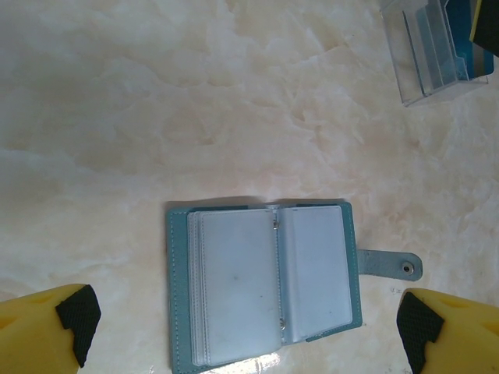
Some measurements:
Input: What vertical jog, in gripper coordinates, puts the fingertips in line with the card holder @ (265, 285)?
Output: Down by 0.078 m.
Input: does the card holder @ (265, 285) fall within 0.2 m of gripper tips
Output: Yes.
